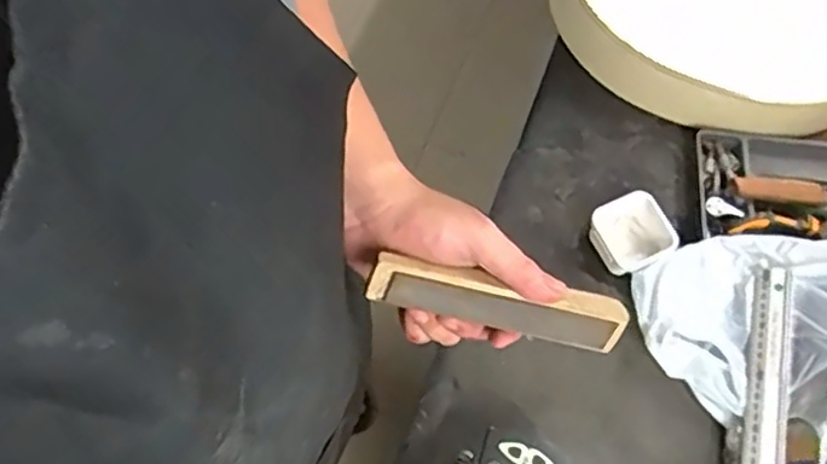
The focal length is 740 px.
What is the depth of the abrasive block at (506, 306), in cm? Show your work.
Edge pixels: (370, 272), (625, 329)
True size ≈ 17.7 cm
Size in the image = sqrt((625 - 370)^2 + (329 - 272)^2) = 261 px
Distance = focal length * true size / size in the image = 740 * 17.7 / 261 = 50.2 cm
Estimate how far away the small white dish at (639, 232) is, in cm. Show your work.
Edge pixels: (597, 252), (663, 211)
True size ≈ 8.2 cm
Size in the image = sqrt((663 - 597)^2 + (252 - 211)^2) = 78 px
Distance = focal length * true size / size in the image = 740 * 8.2 / 78 = 77.8 cm
